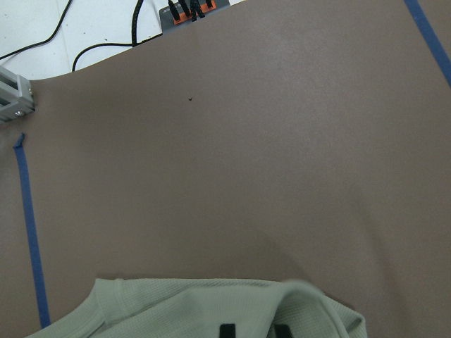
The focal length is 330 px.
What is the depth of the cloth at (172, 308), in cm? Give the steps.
Actual span ≈ 22.9 cm
Edges: (76, 308), (349, 308)
Apparent span = 349 − 76 = 273 px
Depth = focal length × actual span / apparent span = 330 × 22.9 / 273 = 27.7 cm
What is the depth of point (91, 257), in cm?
29.8
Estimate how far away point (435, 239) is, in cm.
24.6
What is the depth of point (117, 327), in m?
0.276
